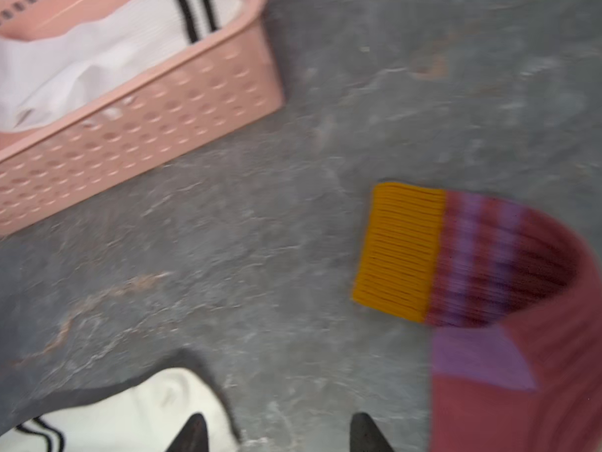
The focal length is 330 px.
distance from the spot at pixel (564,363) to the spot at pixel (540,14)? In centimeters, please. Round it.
19 centimeters
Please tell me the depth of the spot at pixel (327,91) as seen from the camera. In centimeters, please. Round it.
24 centimeters
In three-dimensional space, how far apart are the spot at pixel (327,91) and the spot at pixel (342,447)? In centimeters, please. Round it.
21 centimeters
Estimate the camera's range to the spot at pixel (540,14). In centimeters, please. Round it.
22 centimeters
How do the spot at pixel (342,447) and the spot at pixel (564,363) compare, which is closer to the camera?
The spot at pixel (564,363)
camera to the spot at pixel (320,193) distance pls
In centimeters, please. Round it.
23 centimeters
